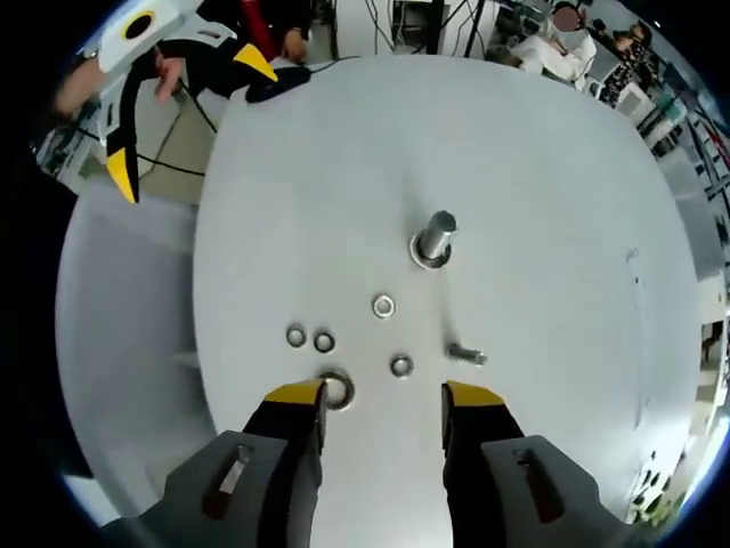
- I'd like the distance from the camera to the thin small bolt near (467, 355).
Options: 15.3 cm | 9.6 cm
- 15.3 cm
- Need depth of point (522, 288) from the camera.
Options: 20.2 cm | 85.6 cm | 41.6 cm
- 20.2 cm
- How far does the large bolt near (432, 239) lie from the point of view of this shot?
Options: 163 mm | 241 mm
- 163 mm
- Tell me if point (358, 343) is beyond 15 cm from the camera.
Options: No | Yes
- Yes
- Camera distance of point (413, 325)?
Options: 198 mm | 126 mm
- 198 mm
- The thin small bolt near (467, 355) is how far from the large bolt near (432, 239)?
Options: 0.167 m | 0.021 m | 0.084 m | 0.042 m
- 0.084 m
